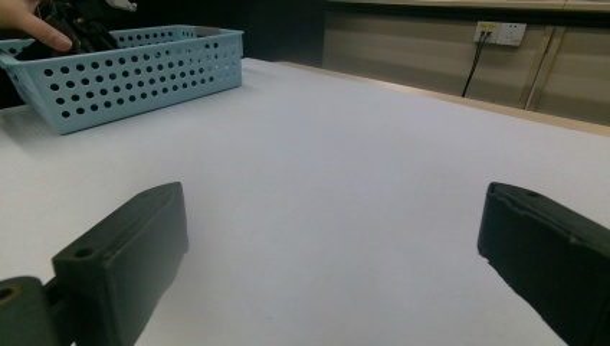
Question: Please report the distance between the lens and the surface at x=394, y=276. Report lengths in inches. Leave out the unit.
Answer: 7.4

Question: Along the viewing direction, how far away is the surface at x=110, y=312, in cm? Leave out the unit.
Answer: 5.7

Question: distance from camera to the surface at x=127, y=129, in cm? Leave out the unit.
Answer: 37.9

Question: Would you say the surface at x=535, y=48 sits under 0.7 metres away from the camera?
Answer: No

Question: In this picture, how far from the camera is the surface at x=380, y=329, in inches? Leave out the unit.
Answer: 6.3

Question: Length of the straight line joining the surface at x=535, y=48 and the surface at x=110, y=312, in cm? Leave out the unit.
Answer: 152.9

